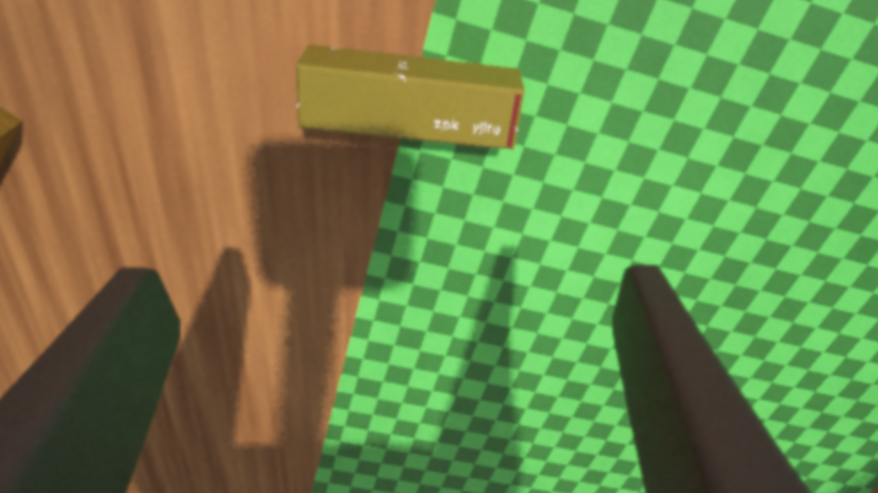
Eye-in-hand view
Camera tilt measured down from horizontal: 56 degrees
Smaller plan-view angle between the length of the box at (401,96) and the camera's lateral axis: 6 degrees
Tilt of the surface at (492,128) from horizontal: 0 degrees
